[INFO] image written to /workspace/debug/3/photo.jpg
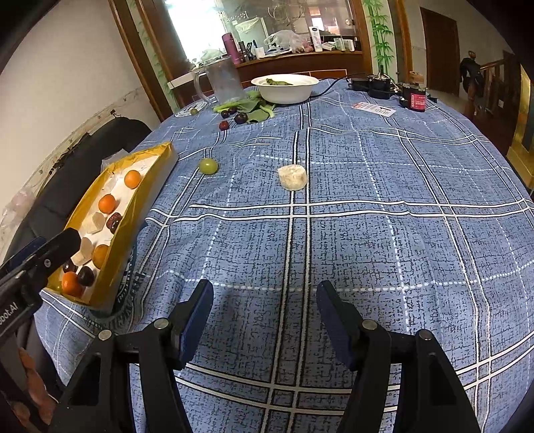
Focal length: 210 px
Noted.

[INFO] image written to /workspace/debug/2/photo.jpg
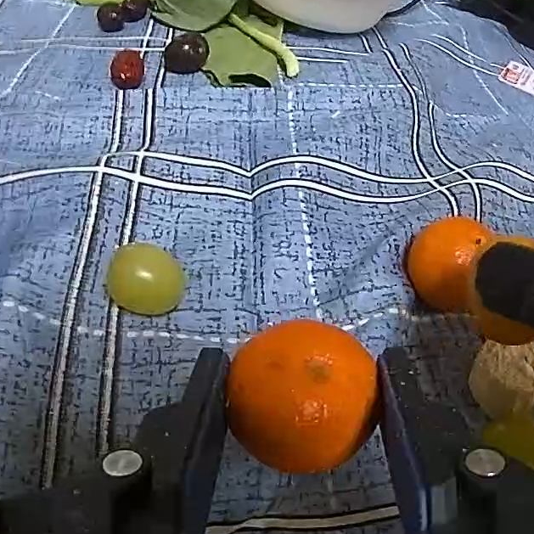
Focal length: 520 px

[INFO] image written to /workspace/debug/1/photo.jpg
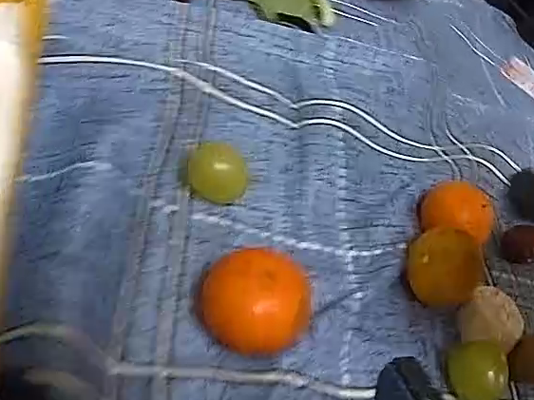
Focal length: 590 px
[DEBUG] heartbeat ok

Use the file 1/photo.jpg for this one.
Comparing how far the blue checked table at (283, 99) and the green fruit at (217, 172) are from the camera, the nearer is the green fruit.
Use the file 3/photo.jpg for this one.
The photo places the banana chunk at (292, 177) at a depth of 8.0 in.
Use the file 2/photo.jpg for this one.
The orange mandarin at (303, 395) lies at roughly 4.0 in from the camera.
